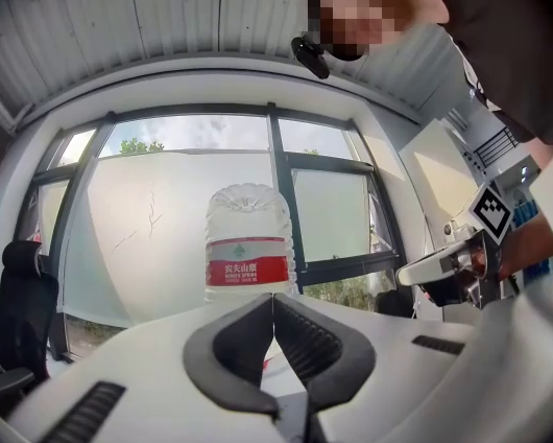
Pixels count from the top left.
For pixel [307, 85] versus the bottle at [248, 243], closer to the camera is the bottle at [248, 243].
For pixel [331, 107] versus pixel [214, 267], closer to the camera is pixel [214, 267].
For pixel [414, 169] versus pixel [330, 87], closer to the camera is pixel [414, 169].
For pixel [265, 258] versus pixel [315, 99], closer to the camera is pixel [265, 258].
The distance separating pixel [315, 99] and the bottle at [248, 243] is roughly 159.9 cm.
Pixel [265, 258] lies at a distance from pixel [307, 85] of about 154.4 cm.
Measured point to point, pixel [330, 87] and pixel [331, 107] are 19.9 cm apart.
